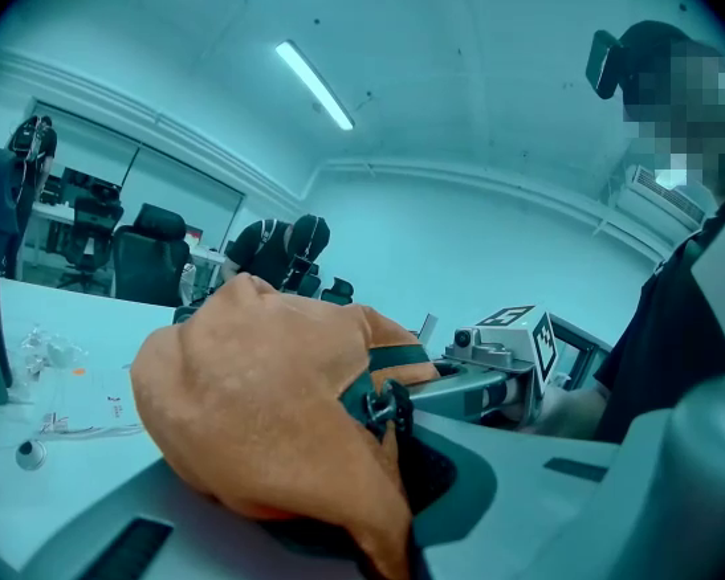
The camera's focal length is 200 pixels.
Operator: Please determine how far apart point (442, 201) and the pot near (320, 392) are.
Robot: Not in view
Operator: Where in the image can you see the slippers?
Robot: Not in the image
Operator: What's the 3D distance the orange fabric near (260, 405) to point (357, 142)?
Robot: 3.5 metres
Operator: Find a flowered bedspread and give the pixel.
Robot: Not in view
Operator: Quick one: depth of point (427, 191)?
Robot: 2.4 metres
